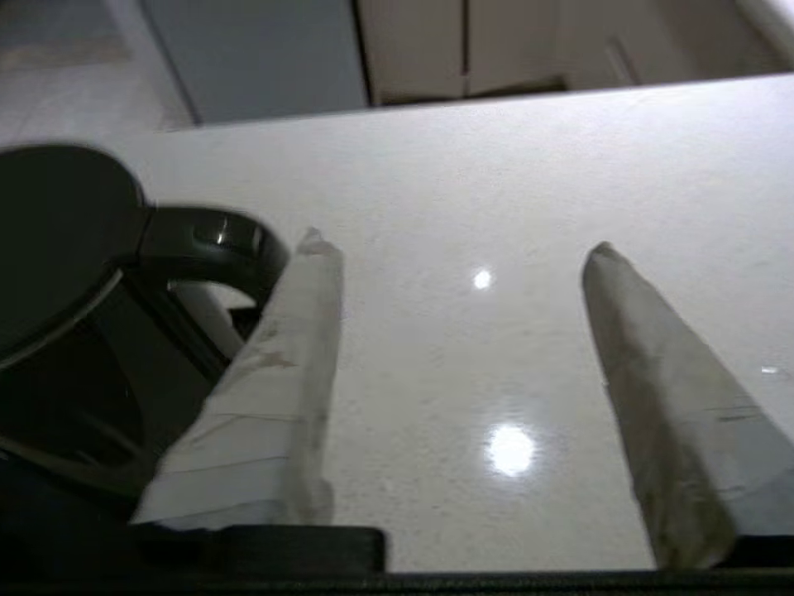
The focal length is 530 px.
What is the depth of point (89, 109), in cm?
226.5
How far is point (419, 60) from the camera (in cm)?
181.6
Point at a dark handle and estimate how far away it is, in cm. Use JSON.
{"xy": [206, 245], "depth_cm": 21.6}
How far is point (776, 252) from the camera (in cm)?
48.1
